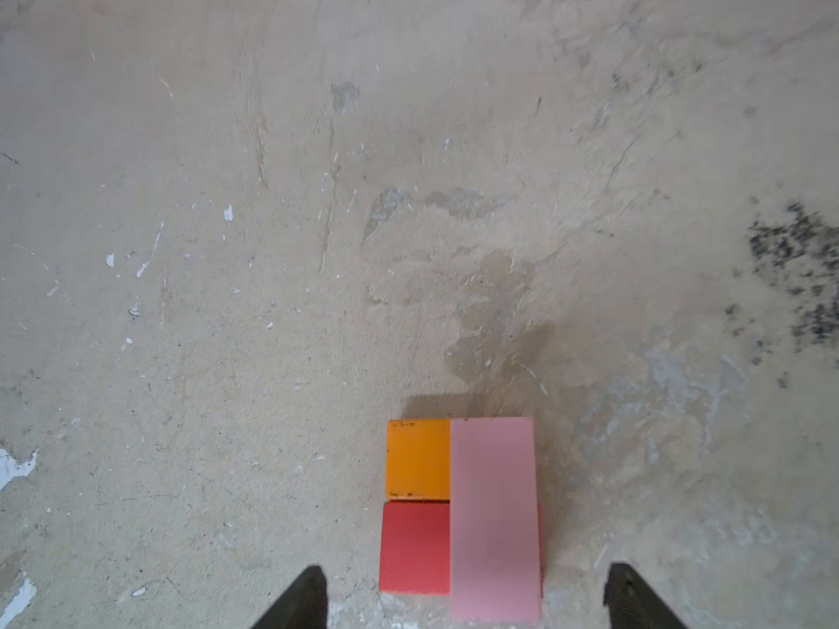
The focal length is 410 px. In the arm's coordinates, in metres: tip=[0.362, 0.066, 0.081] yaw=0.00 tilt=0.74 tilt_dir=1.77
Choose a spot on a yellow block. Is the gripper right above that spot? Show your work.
Yellow block: pixel (418, 438)
Going straight down, the gripper lands at: (482, 555)
Gap right in the picture ≈ -0.027 m
Gap up in the picture ≈ 0.036 m
Picture right, in the arm's axes = (cos(yaw), sin(yaw)) = (cos(0.00), sin(0.00)) = (1.000, 0.000)
Picture up, in the arm's axes = (-sin(yaw), cos(yaw)) = (0.000, 1.000)
Move = gap right × picture right + gap up × picture up = -0.027 × (1.000, 0.000) + 0.036 × (0.000, 1.000) = (-0.027, 0.036) m
Target = tip + move = (0.362, 0.066) + (-0.027, 0.036) = (0.335, 0.102) m
Length of the move = √((-0.027)² + 0.036²) = 0.045 m
Lined up (within 0.02 m)? 0.045 ≥ 0.02, so no
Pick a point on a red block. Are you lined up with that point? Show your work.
Red block: pixel (414, 530)
Going straight down, the gripper lands at: (482, 555)
Gap right in the picture ≈ -0.028 m
Gap up in the picture ≈ 0.005 m
Picture right, in the arm's axes = (cos(yaw), sin(yaw)) = (cos(0.00), sin(0.00)) = (1.000, 0.000)
Picture up, in the arm's axes = (-sin(yaw), cos(yaw)) = (0.000, 1.000)
Move = gap right × picture right + gap up × picture up = -0.028 × (1.000, 0.000) + 0.005 × (0.000, 1.000) = (-0.028, 0.005) m
Target = tip + move = (0.362, 0.066) + (-0.028, 0.005) = (0.334, 0.071) m
Length of the move = √((-0.028)² + 0.005²) = 0.028 m
Lined up (within 0.02 m)? 0.028 ≥ 0.02, so no
